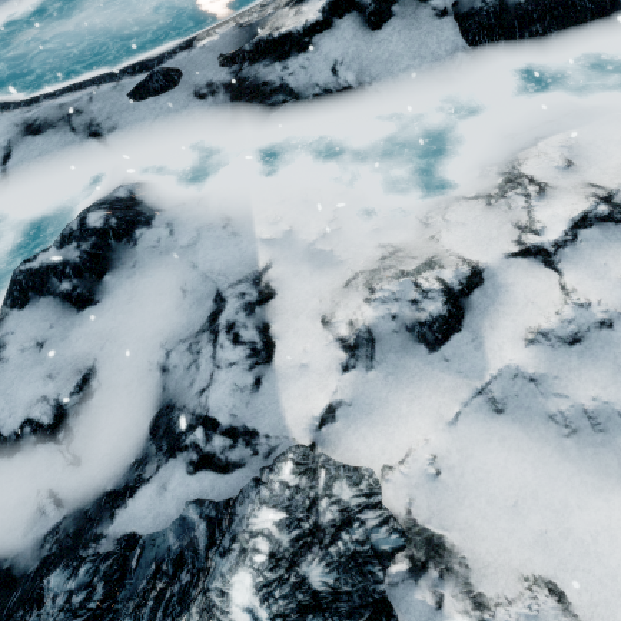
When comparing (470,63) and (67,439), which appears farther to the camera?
(470,63)

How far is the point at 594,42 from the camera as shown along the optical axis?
527 cm

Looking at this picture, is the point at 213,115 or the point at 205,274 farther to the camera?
the point at 213,115

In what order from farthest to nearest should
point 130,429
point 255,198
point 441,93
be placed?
point 441,93, point 255,198, point 130,429

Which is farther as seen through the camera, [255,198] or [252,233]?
[255,198]

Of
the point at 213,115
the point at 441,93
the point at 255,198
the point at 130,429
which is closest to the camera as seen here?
the point at 130,429

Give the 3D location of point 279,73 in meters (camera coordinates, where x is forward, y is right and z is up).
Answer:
(5.73, -0.42, 3.17)

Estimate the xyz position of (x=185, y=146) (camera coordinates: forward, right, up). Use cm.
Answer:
(587, -171, 224)

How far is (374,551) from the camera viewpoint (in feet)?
9.25

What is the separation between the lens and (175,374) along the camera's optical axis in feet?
12.8

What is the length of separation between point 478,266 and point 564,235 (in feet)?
2.24

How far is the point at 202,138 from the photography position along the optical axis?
587cm

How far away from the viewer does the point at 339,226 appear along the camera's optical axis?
452 cm

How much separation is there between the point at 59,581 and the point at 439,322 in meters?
3.02

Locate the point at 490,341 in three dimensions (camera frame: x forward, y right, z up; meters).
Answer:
(3.50, 1.29, -0.20)

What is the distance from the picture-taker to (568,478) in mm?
3128

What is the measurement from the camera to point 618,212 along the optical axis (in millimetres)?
3786

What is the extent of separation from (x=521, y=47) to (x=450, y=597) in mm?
5672

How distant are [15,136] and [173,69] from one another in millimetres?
2657

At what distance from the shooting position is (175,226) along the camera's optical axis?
4872mm

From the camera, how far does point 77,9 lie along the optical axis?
9813 mm

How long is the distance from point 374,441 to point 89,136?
5762 millimetres

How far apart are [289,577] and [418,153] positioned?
4.34m
